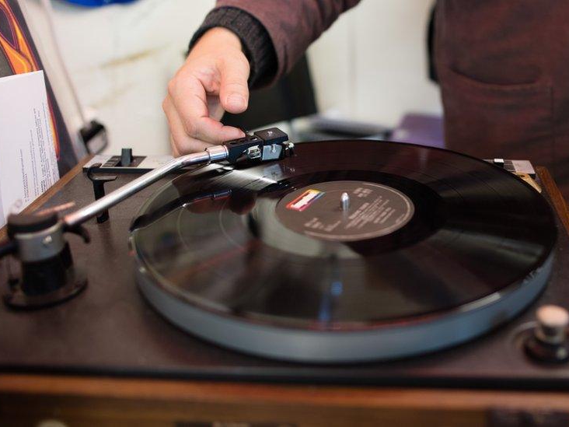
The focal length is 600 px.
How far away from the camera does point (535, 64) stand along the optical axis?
1189 millimetres

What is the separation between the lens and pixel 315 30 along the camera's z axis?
49.4 inches

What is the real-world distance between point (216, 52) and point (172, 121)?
144mm

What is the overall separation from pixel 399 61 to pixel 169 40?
0.86m

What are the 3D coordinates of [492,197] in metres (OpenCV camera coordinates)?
(0.25, -0.02, 0.71)

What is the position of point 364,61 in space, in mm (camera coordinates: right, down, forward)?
(292, -558, 2206)

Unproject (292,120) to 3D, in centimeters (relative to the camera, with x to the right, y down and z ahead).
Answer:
(3, -33, 212)

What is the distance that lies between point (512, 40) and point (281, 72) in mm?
466

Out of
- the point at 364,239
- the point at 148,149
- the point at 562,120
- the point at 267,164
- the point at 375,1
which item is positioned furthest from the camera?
the point at 375,1

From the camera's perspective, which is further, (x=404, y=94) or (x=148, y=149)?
(x=404, y=94)

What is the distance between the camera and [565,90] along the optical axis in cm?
118

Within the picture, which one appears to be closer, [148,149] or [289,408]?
[289,408]

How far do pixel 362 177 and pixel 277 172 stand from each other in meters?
0.12

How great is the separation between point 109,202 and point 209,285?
193mm

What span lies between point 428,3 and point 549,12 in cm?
98

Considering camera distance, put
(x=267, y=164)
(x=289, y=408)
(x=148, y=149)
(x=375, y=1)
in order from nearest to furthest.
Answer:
(x=289, y=408) → (x=267, y=164) → (x=148, y=149) → (x=375, y=1)

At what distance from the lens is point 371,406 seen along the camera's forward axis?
472mm

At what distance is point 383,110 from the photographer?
2263mm

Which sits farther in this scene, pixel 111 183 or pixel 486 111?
pixel 486 111

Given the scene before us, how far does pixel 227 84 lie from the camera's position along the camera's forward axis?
0.91 m

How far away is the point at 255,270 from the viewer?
0.57 m

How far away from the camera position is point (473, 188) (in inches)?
29.1

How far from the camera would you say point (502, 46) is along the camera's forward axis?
3.96ft
